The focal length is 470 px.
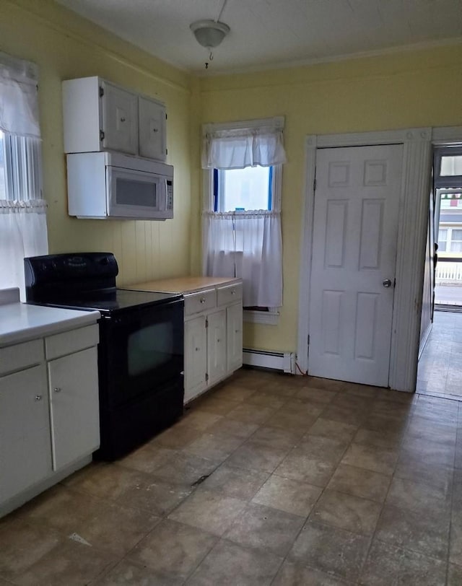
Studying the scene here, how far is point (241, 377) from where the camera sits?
13.4 ft

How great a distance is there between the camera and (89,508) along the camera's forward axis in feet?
7.07

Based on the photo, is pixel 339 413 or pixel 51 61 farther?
pixel 339 413

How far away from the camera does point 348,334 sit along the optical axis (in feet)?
12.7

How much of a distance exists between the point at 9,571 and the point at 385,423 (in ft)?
7.64

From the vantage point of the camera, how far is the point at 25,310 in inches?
94.1

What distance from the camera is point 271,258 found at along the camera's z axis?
4027mm

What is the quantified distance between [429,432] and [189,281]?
2.02 m

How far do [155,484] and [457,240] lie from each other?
9.37 meters

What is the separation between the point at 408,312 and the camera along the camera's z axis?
3648mm

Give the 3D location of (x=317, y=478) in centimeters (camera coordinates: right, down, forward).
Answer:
(45, 97, 244)

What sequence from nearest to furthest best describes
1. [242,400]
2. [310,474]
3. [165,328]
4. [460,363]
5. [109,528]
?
[109,528] < [310,474] < [165,328] < [242,400] < [460,363]

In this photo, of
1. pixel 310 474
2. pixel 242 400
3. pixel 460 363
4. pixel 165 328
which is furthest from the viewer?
pixel 460 363

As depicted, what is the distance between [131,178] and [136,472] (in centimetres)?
176

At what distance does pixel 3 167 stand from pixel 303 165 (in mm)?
2307

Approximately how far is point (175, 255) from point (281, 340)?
3.98 feet

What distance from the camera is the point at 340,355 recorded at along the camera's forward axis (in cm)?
394

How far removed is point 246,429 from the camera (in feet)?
9.91

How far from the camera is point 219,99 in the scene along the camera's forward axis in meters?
4.09

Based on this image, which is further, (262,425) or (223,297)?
(223,297)

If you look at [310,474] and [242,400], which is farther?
[242,400]

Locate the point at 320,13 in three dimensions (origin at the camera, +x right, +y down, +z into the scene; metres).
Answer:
(0.56, -1.73, 2.88)

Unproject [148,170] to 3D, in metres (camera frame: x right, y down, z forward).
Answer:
(-0.55, -0.82, 3.11)
